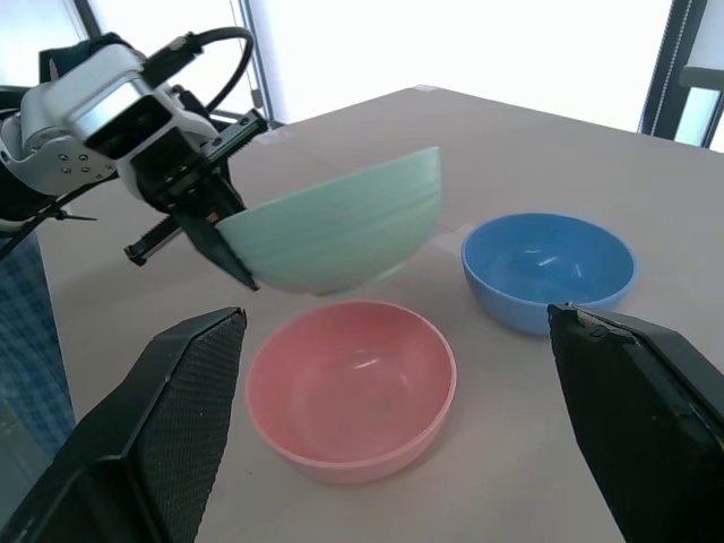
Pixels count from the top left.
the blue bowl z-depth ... 40 centimetres
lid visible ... false
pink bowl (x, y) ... [352, 391]
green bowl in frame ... true
